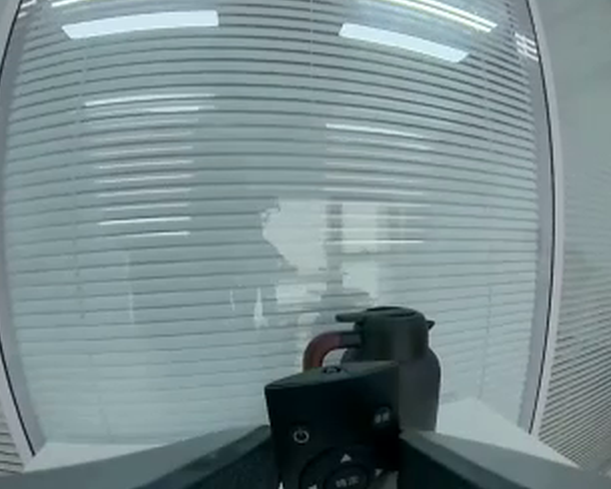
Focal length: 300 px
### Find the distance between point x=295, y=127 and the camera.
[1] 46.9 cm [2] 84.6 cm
[1]

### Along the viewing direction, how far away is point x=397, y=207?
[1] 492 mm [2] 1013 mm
[1]

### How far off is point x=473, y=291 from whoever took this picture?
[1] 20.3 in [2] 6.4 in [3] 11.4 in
[1]

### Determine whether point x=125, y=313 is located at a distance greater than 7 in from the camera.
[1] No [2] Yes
[2]

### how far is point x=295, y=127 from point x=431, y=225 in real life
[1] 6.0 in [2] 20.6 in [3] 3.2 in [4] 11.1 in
[4]

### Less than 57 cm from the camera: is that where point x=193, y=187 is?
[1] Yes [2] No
[1]

